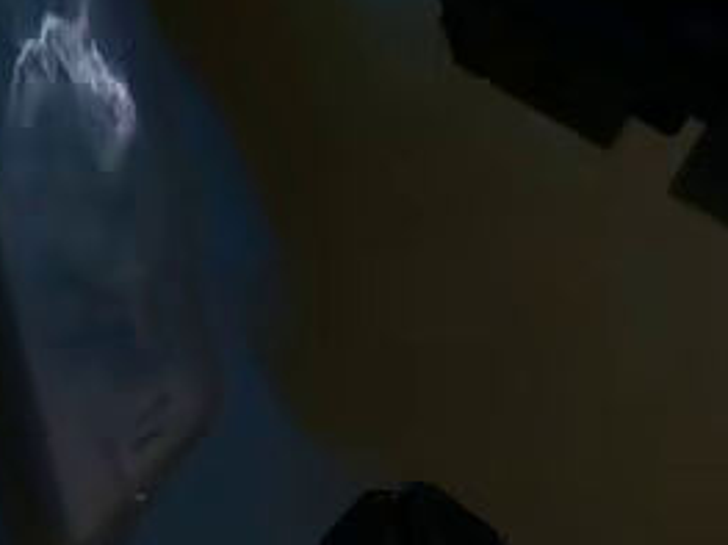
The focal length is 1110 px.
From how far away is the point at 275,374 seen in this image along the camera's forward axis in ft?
0.69

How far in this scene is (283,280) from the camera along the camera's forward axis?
211 millimetres

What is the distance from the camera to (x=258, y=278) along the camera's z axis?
20.6 centimetres

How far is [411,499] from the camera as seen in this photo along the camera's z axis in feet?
0.33
